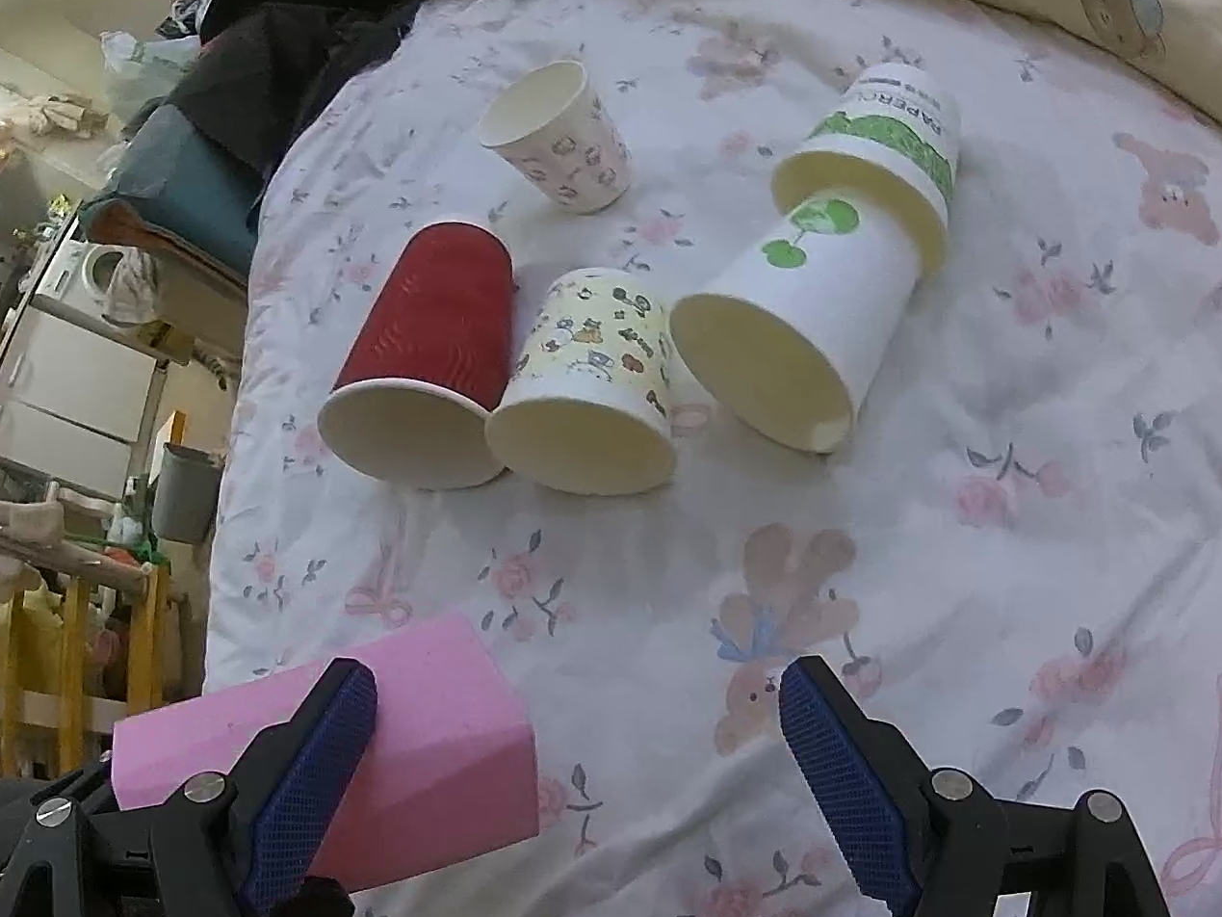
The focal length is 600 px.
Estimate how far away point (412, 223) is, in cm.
39.0
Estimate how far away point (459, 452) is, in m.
0.259
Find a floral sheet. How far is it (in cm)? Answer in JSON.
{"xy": [1084, 546], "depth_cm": 13.7}
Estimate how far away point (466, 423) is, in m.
0.238
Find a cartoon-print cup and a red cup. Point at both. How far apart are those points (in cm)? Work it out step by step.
Cartoon-print cup: pixel (582, 420), depth ≈ 19.7 cm
Red cup: pixel (421, 380), depth ≈ 21.7 cm
Gap across the image ≈ 6.4 cm
Depth gap = 21.7 − 19.7 = 2.0 cm
Straight-line distance = √(gap across the image² + depth gap²) = √(6.4² + 2.0²) = 6.7 cm
